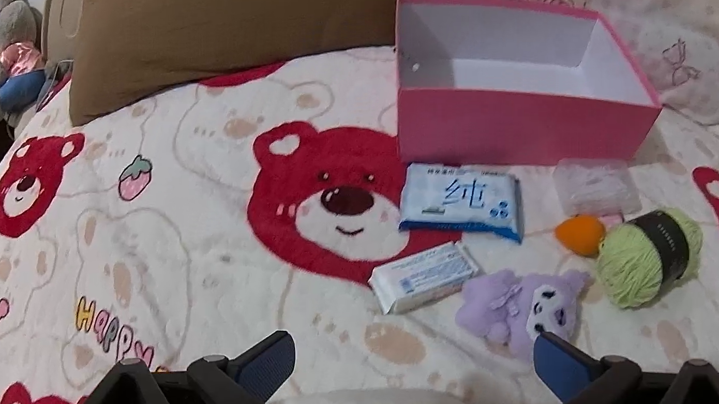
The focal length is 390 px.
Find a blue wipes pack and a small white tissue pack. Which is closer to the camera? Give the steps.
Blue wipes pack: pixel (460, 202), depth ≈ 37.6 cm
Small white tissue pack: pixel (424, 278), depth ≈ 33.2 cm
Depths: 33.2 < 37.6
Answer: small white tissue pack
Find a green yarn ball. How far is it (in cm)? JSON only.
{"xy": [646, 257], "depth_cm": 29.5}
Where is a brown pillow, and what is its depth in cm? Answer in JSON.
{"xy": [240, 13], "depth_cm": 44.7}
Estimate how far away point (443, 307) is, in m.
0.340
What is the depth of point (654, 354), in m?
0.303
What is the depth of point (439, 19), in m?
0.450
